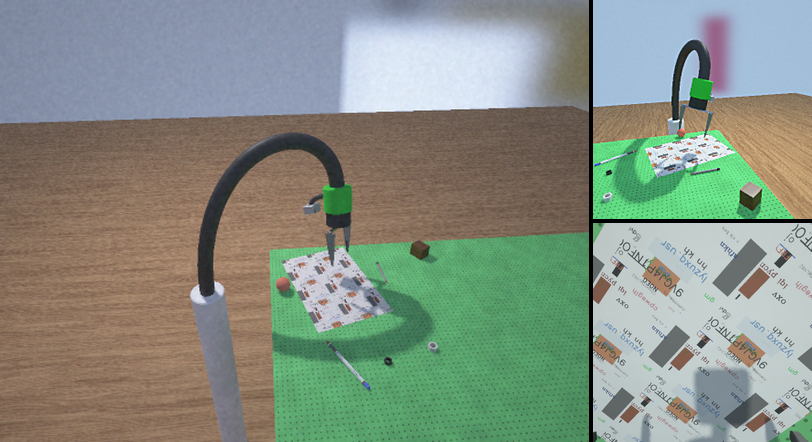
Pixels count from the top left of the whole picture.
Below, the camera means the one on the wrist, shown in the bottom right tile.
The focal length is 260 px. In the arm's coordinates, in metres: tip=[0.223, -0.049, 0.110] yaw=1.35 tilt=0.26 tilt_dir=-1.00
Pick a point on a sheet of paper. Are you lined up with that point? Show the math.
Sheet of paper: pixel (725, 320)
Going straight down, the gripper lands at: (718, 360)
Offset right in the picture ≈ 0.005 m
Offset up in the picture ≈ 0.034 m
Picture right, in the arm's axes = (cos(yaw), sin(yaw)) = (cos(1.35), sin(1.35)) = (0.219, 0.976)
Picture up, in the arm's axes = (-sin(yaw), cos(yaw)) = (-0.976, 0.219)
Move = offset right * picture right + offset up * picture up = 0.005 * (0.219, 0.976) + 0.034 * (-0.976, 0.219) = (-0.032, 0.012) m
Goal = tip + move = (0.223, -0.049) + (-0.032, 0.012) = (0.191, -0.037) m
Length of the move = sqrt((-0.032)^2 + 0.012^2) = 0.034 m
Lined up (within 0.02 m)? 0.034 >= 0.02, so no
